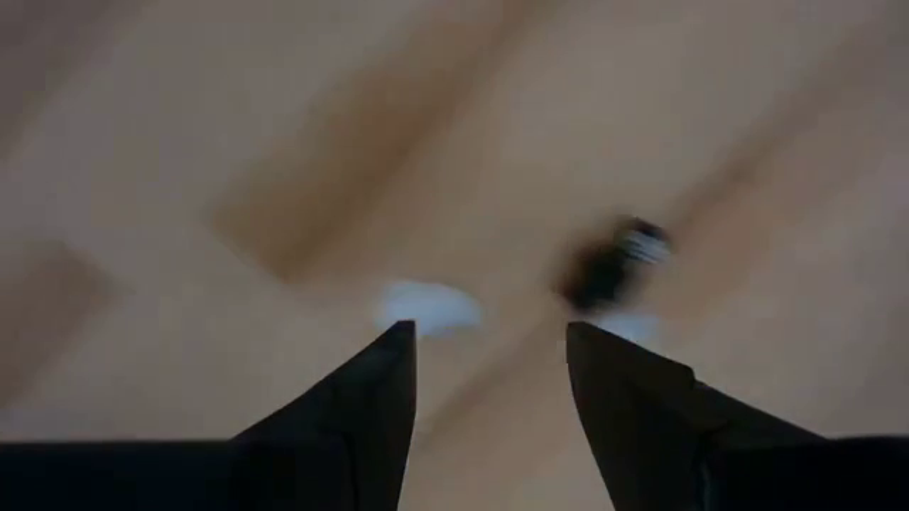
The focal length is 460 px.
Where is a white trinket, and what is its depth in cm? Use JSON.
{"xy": [426, 305], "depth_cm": 13.7}
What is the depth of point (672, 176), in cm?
13.9
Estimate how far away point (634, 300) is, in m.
0.150
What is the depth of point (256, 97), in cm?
11.3
